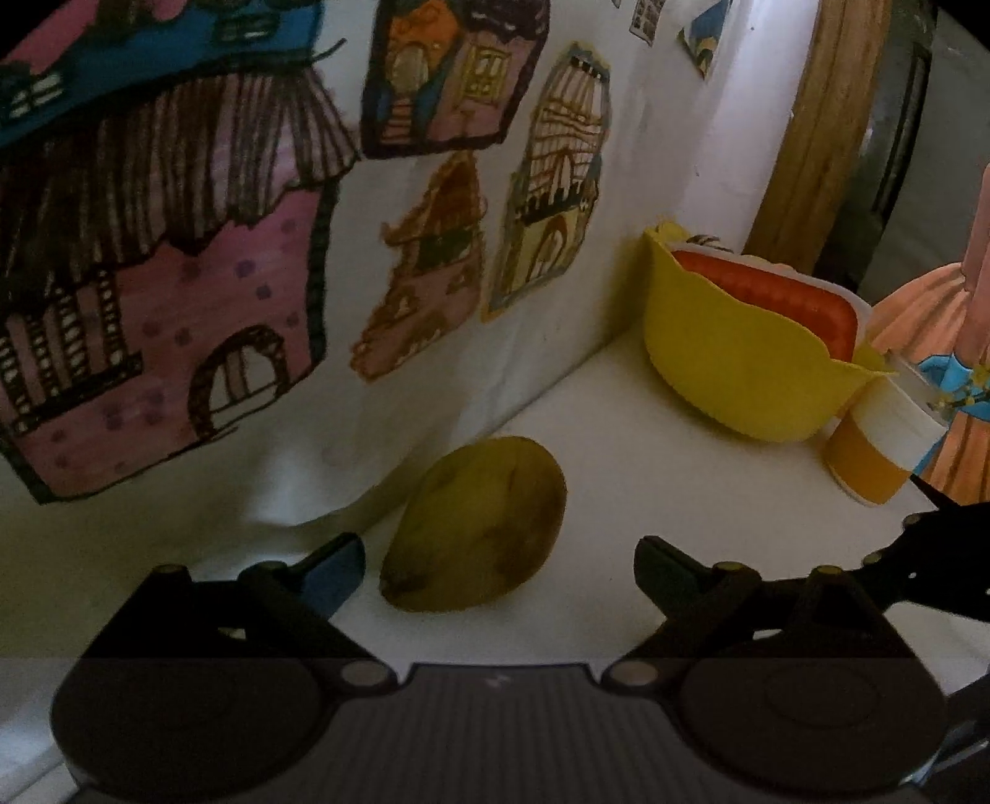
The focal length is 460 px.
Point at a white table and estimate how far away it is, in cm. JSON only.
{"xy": [649, 469], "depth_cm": 24.3}
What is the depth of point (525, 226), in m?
0.14
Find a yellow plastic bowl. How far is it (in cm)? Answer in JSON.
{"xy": [743, 365], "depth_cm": 24.1}
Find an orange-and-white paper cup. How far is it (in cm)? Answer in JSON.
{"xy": [878, 440], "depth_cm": 25.0}
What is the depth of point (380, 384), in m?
0.11
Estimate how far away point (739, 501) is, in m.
0.24
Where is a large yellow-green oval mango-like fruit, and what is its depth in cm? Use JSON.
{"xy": [473, 526], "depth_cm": 13.3}
